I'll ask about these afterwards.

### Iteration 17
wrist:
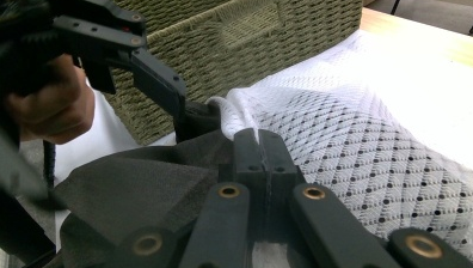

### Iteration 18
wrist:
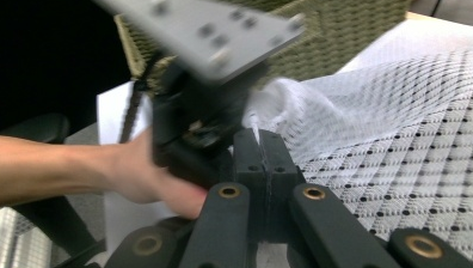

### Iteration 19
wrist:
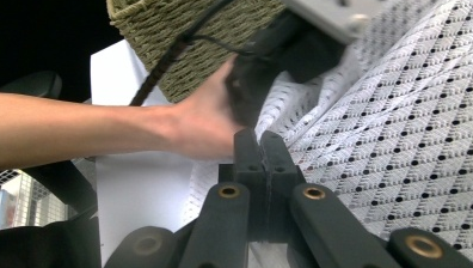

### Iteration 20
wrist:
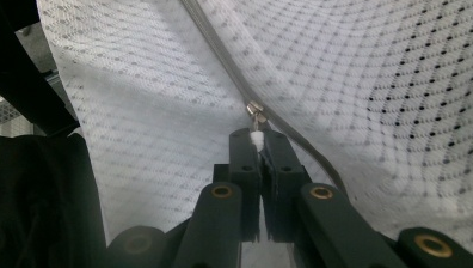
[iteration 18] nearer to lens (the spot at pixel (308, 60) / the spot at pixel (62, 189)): the spot at pixel (62, 189)
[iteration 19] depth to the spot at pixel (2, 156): 25.4 cm
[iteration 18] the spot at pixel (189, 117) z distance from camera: 13.4 cm
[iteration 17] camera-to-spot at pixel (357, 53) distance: 37.8 cm
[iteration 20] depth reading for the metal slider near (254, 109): 12.7 cm
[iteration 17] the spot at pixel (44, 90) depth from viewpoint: 15.7 cm
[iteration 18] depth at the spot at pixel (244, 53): 10.0 cm
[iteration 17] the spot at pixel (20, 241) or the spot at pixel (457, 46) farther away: the spot at pixel (20, 241)
